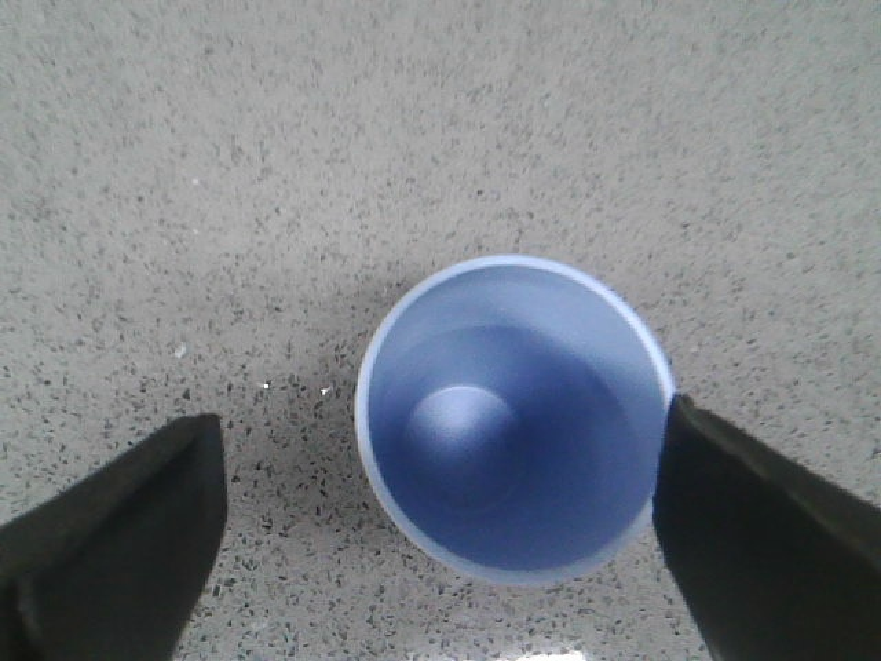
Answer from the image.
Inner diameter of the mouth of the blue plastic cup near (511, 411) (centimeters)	7.3
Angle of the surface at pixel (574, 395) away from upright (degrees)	6
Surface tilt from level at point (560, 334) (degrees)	86
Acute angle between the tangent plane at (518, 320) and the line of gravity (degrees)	5
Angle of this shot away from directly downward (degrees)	17
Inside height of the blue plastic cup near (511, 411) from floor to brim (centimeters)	10.6
